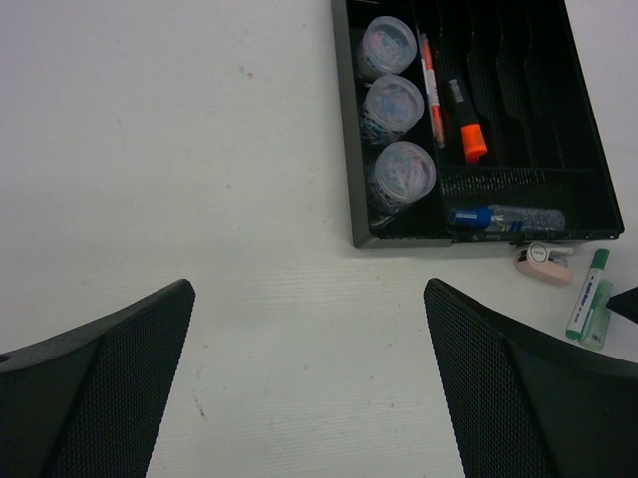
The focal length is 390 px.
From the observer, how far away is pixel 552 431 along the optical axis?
0.07 meters

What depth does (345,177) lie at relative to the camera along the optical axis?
41.7 centimetres

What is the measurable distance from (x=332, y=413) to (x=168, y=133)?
313 millimetres

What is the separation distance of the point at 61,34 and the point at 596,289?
25.20 inches

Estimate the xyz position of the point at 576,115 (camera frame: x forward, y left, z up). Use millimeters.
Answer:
(466, -305, 154)

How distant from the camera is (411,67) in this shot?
1.413 ft

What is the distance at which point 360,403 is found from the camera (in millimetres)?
364

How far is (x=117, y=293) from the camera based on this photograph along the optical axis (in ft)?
1.12

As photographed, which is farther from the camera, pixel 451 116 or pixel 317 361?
pixel 451 116

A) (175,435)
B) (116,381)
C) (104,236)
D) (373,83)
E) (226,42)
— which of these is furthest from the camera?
(226,42)

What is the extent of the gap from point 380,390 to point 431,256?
5.84 inches

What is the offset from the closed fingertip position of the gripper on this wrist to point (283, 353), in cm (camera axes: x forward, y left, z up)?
(21.2, 3.1, -7.8)

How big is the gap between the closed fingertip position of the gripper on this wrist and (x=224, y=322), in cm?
22.9

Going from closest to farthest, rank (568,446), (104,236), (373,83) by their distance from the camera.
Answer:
(568,446) < (104,236) < (373,83)

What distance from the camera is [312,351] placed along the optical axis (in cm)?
36.6

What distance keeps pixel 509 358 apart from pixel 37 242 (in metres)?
0.39

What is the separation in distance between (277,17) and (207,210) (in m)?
0.25

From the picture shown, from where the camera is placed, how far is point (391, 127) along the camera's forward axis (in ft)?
1.29

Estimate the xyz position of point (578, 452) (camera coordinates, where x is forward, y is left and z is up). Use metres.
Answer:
(0.062, -0.041, -0.034)

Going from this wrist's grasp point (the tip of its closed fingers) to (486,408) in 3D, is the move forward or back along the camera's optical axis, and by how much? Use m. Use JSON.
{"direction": "back", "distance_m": 0.055}

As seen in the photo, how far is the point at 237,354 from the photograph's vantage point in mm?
351

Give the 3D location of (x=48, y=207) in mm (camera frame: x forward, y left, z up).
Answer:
(345, 249, 31)

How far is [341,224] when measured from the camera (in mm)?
403

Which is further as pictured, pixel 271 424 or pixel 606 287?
pixel 606 287

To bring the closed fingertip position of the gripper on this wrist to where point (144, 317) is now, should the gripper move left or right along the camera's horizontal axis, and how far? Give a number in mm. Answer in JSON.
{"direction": "left", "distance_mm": 45}

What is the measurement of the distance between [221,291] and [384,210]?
180mm

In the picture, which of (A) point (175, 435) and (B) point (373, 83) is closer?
(A) point (175, 435)
